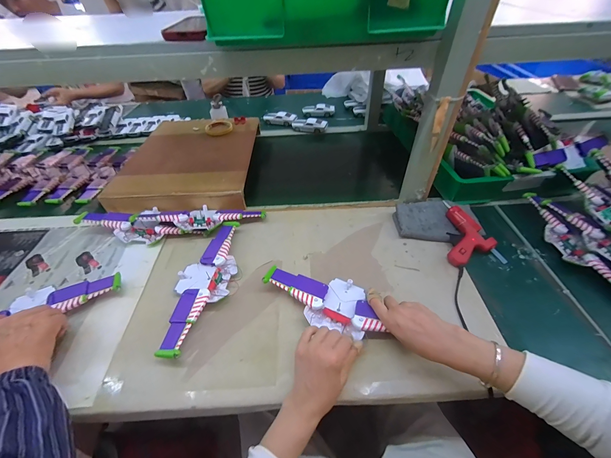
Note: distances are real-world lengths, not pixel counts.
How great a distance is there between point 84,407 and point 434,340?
510mm

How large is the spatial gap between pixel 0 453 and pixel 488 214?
862 millimetres

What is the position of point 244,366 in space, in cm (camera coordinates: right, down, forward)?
(-9.6, 21.7, 41.3)

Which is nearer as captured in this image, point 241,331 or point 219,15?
point 219,15

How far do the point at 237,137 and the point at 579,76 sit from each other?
1596mm

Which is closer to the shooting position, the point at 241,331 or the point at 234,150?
the point at 241,331

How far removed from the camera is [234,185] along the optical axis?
66.2cm

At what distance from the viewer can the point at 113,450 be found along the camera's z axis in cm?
50.1

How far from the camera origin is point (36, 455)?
0.26m

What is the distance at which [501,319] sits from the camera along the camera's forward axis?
1.505 ft

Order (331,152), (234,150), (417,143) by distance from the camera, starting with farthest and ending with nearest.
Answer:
(331,152) → (234,150) → (417,143)

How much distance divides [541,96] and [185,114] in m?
1.69

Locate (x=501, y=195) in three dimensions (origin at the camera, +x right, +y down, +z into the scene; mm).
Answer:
(485, -82, 650)

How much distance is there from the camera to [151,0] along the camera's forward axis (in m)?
1.41

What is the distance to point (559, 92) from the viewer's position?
45.84 inches

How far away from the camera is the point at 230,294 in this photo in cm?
49.1

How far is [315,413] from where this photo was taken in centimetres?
34.5

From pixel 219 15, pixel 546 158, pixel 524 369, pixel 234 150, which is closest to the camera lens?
pixel 524 369

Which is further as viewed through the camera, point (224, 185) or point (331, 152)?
point (331, 152)

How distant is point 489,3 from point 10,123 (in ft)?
4.92

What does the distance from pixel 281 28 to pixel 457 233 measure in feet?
1.68

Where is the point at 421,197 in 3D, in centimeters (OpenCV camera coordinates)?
(28.0, -7.5, 63.4)

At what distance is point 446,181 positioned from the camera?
0.65 m
